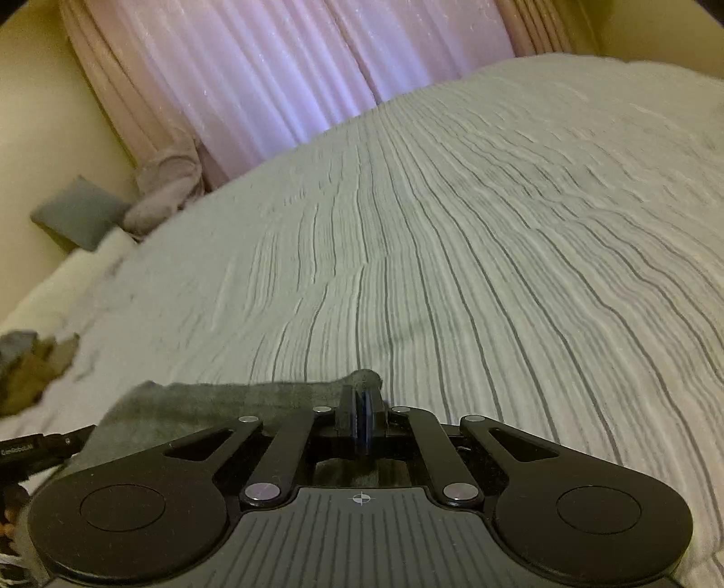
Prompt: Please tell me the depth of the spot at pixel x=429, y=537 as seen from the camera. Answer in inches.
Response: 1.8

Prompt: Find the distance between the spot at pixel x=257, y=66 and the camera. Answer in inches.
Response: 54.6

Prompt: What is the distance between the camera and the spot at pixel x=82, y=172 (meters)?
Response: 1.270

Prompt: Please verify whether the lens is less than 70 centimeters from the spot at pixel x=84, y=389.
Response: Yes.

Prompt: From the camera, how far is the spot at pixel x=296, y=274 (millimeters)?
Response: 337

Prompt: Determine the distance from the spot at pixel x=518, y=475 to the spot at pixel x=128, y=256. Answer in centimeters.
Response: 155.5

